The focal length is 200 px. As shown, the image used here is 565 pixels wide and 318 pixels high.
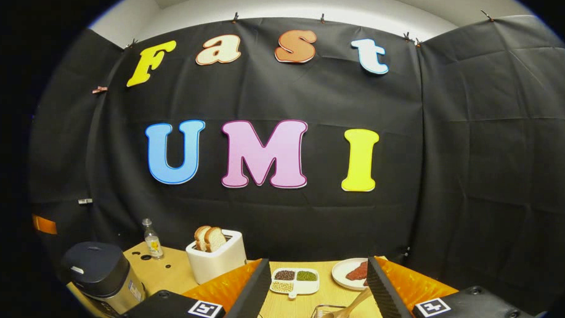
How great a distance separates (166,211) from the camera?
2.613ft

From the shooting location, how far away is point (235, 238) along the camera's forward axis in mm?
597

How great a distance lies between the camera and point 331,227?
0.799m

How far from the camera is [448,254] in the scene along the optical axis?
55.5cm

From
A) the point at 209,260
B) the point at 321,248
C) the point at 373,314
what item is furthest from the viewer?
the point at 321,248

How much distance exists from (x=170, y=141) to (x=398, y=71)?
1280 millimetres

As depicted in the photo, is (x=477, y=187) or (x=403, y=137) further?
(x=403, y=137)

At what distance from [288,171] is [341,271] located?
1.609 feet

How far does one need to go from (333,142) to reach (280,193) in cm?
33.7

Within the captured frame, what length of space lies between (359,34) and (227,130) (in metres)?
0.991

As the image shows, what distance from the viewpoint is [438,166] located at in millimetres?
739

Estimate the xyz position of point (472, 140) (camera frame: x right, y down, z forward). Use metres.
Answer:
(0.821, -0.116, 0.564)

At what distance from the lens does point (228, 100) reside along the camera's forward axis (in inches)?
32.91

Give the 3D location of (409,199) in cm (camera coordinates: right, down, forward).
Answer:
(62.4, 22.3, 81.9)

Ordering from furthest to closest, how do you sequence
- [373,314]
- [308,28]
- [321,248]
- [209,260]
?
1. [308,28]
2. [321,248]
3. [209,260]
4. [373,314]

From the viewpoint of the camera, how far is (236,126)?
2.705 ft

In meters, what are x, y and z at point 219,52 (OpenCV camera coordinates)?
(-0.357, -0.628, 0.860)

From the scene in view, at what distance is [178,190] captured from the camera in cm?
80.5

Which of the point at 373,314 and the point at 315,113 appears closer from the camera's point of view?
the point at 373,314

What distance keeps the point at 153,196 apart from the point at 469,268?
1.502m

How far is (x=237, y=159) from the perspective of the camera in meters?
0.816

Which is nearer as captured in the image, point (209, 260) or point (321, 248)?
point (209, 260)

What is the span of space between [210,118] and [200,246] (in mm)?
592
